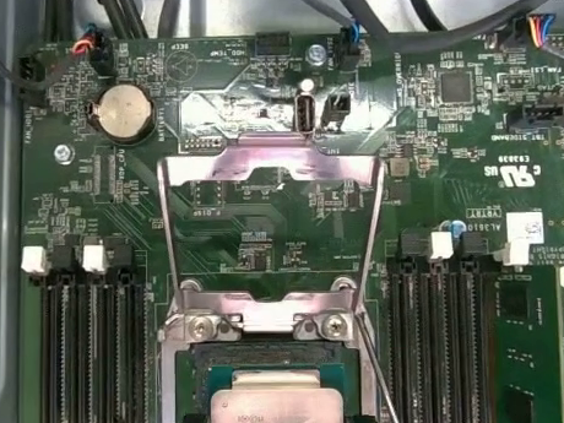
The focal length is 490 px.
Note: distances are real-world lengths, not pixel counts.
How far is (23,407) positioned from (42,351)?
0.83 inches

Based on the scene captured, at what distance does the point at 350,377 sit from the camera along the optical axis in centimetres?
16.8

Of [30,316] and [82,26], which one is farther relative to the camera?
[82,26]

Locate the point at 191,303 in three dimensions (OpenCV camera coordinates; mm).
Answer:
(-32, 33, 169)

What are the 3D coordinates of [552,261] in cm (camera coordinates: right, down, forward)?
(9.7, 1.8, 18.0)

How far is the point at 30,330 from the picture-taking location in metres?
0.165

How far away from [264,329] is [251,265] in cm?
2.3

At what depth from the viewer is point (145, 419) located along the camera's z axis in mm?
164

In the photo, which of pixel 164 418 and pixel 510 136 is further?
pixel 510 136

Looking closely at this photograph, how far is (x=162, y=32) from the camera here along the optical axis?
0.199 metres

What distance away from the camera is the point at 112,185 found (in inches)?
6.95

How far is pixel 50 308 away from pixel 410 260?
0.128 metres

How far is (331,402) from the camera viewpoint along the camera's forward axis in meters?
0.152

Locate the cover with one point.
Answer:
(270, 164)

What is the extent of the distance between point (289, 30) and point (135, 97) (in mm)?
69

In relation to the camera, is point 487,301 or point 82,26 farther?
point 82,26

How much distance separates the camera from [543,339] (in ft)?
0.483

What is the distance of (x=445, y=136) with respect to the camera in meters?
0.185
